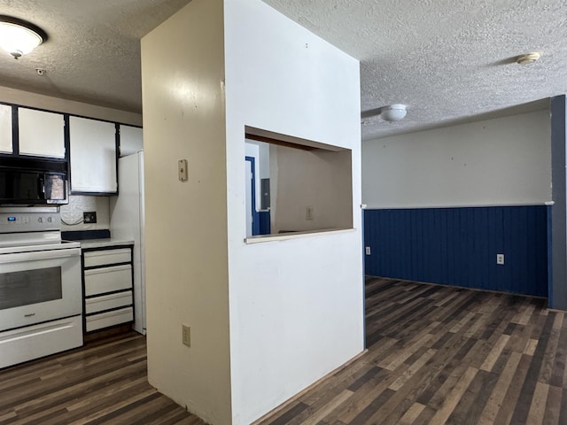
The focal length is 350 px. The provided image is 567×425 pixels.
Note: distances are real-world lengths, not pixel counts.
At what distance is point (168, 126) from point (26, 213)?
194cm

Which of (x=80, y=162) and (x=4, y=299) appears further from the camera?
(x=80, y=162)

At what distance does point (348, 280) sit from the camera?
2.48 m

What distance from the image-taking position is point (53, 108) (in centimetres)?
326

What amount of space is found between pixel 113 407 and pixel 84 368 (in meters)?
0.68

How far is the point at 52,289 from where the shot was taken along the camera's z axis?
2.73m

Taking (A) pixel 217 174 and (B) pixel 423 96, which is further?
(B) pixel 423 96

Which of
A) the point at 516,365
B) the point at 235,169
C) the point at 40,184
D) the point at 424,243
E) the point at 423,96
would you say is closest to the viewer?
the point at 235,169

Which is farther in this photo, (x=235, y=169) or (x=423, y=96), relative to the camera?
(x=423, y=96)

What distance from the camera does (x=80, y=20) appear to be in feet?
6.34

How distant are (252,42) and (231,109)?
15.7 inches

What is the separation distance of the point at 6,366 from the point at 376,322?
299 cm

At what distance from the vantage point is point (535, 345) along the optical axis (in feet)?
8.81

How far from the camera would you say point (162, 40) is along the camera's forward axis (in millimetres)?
2029

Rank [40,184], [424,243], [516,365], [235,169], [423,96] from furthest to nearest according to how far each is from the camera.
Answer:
1. [424,243]
2. [423,96]
3. [40,184]
4. [516,365]
5. [235,169]

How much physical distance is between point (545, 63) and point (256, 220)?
164 inches

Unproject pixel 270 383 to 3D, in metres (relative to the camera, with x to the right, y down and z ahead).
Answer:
(-0.07, 0.94, 1.90)

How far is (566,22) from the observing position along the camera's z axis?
208cm

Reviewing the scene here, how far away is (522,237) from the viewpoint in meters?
4.13

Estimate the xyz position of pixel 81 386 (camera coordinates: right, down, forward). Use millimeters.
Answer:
(-1294, 1113, 2223)

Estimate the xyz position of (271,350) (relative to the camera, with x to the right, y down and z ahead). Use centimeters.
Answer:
(-7, 75, 190)

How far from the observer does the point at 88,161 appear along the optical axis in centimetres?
323

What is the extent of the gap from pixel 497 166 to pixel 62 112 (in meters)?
4.82
